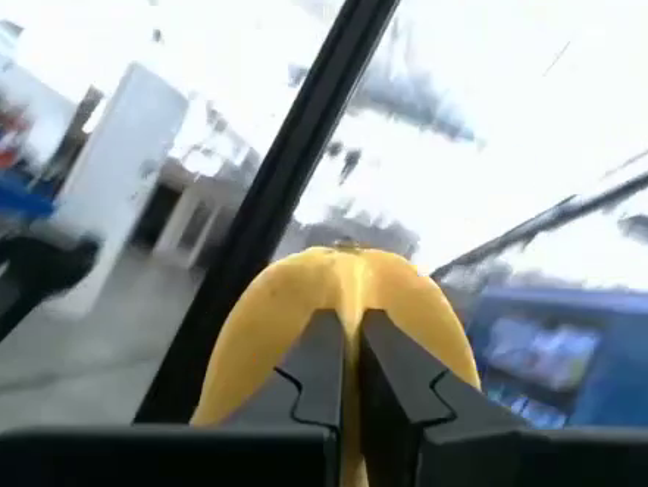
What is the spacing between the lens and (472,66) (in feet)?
10.311

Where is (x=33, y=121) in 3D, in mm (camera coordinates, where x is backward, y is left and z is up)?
(-3376, 2121, 890)

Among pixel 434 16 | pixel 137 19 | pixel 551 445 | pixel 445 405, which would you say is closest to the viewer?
pixel 551 445

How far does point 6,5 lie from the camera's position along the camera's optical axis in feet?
10.418

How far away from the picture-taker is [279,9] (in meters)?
3.505

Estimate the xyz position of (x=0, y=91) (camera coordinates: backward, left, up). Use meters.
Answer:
(-3.247, 2.277, 1.067)

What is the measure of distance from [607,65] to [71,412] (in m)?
3.562

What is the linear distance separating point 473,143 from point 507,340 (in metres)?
2.858

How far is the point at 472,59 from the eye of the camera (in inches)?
121.64

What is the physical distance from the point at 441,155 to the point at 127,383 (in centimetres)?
288.7

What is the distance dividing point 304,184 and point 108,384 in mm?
3310

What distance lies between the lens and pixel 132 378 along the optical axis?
3451mm

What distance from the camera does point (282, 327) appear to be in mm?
113

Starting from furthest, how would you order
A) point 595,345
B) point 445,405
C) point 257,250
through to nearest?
point 595,345, point 257,250, point 445,405

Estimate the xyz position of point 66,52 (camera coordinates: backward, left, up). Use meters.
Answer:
(-3.369, 1.862, 1.384)

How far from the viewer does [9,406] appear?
240.9 cm

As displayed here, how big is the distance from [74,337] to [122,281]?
1.409 m

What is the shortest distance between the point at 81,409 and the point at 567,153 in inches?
138.16

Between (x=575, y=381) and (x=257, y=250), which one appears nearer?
(x=257, y=250)

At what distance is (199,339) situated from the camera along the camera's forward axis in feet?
1.209

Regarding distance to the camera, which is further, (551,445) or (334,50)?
(334,50)

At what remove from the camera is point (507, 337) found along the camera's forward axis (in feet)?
3.602

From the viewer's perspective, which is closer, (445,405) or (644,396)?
(445,405)
